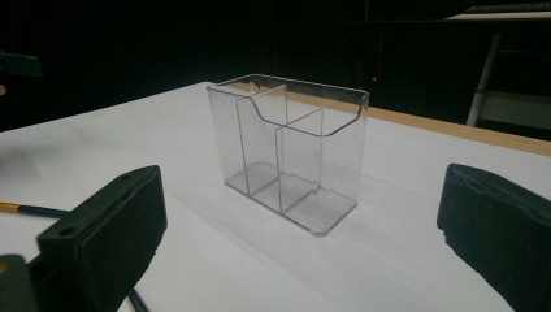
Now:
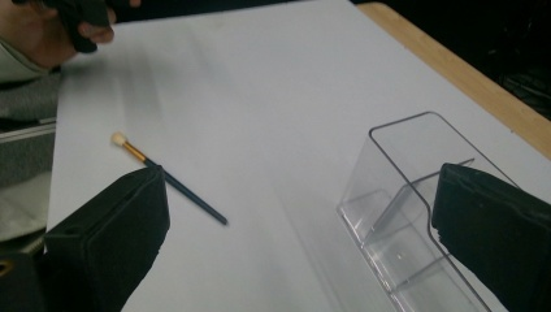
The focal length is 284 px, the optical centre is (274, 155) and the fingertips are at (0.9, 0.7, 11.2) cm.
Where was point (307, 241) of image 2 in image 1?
[202, 211]
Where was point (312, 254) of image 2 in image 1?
[208, 217]
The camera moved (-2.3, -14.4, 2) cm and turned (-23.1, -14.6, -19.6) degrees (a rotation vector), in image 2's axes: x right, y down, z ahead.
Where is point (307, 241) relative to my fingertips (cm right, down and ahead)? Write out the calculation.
In image 1: (202, 211)
Lens distortion: small
With the camera's turn undone = (202, 211) rotated by (23.1, 14.6, 19.6) degrees = (280, 82)
Disparity in y = 82 - 241 = -159 px
Pixels from centre = 82 - 155 = -73 px
Depth = (focal length * move down - pixels from centre * move ahead) / disparity = (284 * (-14.4) - (-73) * 2) / (-159) = (-4089.6 - (-146)) / (-159) = -3943.6 / (-159) = 24.8 cm
Right of the camera = (x - centre x) * depth / focal length = (307 - 274) * 24.8 / 284 = 2.9 cm
Down from the camera = (y - centre y) * depth / focal length = (241 - 155) * 24.8 / 284 = 7.5 cm
Offset = (right, down, depth) - fingertips = (2.9, 7.5, 24.8) - (0.9, 0.7, 11.2) = (2.0, 6.8, 13.6) cm
Between the fingers? no
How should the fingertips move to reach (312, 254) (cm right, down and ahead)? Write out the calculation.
In image 1: (208, 217)
Lens distortion: small
With the camera's turn undone = (208, 217) rotated by (23.1, 14.6, 19.6) degrees = (284, 89)
Disparity in y = 89 - 254 = -165 px
Pixels from centre = 89 - 155 = -66 px
Depth = (focal length * move down - pixels from centre * move ahead) / disparity = (284 * (-14.4) - (-66) * 2) / (-165) = (-4089.6 - (-132)) / (-165) = -3957.6 / (-165) = 24.0 cm
Right of the camera = (x - centre x) * depth / focal length = (312 - 274) * 24.0 / 284 = 3.2 cm
Down from the camera = (y - centre y) * depth / focal length = (254 - 155) * 24.0 / 284 = 8.4 cm
Offset = (right, down, depth) - fingertips = (3.2, 8.4, 24.0) - (0.9, 0.7, 11.2) = (2.3, 7.7, 12.8) cm
Between the fingers? no
